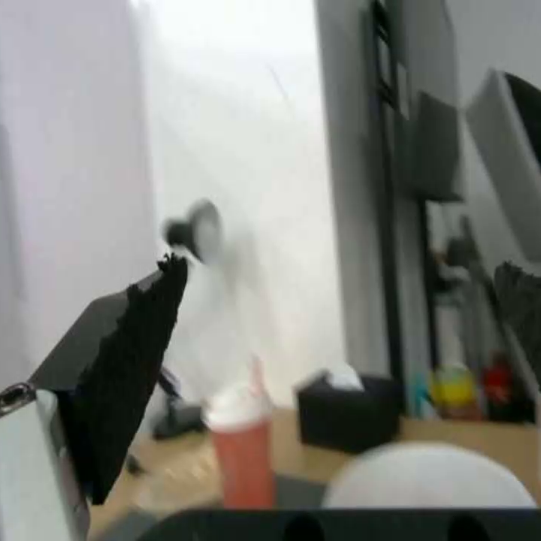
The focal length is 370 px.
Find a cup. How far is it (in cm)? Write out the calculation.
Location: (237, 415)
Edge pixels: (215, 448), (269, 445)
Size in pixels = sqrt((269 - 215)^2 + (448 - 445)^2) = 54 px
Actual size: about 6.9 cm
Depth = focal length * actual size / size in pixels = 370 * 6.9 / 54 = 47.3 cm
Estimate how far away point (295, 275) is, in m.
1.019
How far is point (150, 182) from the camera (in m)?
1.316
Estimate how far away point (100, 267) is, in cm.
121.1
